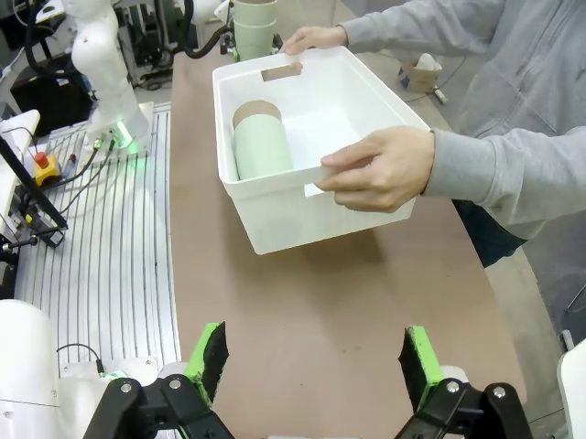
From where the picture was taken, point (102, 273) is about 28 inches away.
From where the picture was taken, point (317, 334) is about 21 inches away.
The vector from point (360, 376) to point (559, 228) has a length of 89 inches.
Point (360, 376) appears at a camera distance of 20 inches.
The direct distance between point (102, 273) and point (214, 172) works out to 15 inches.
